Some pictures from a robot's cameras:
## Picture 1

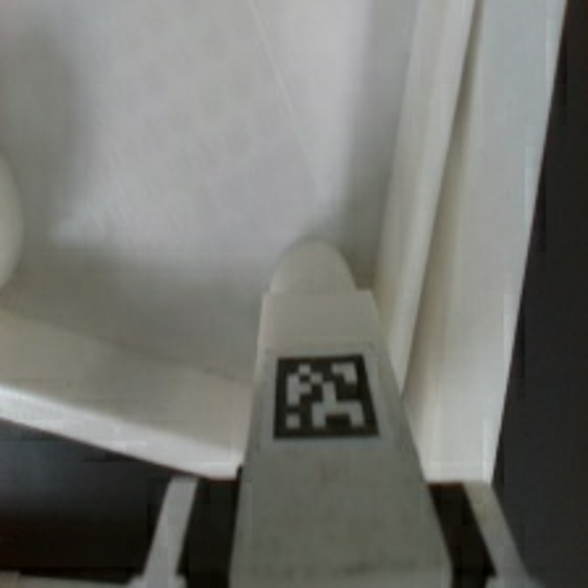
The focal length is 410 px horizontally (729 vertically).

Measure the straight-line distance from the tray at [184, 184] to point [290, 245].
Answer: ~37 millimetres
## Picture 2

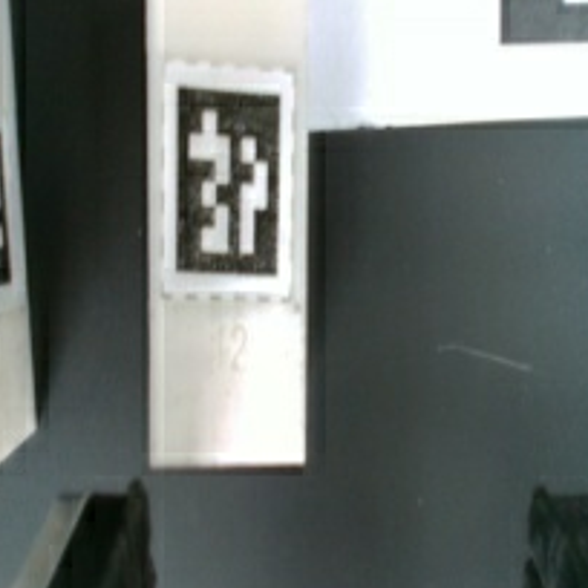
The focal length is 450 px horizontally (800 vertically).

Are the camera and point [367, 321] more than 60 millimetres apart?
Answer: yes
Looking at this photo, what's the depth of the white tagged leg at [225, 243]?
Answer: ~89 millimetres
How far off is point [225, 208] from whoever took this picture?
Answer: ~89 millimetres
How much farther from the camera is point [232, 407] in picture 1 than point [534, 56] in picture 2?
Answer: 29 millimetres
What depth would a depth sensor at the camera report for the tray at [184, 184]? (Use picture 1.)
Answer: ~137 millimetres
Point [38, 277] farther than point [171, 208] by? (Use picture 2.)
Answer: ~28 millimetres
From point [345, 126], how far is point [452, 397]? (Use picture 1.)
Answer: ~58 millimetres
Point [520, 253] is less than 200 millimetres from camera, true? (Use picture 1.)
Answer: yes
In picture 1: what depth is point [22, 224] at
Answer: ~139 millimetres
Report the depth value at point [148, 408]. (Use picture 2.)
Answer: ~119 millimetres
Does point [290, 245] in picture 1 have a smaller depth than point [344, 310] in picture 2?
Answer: no
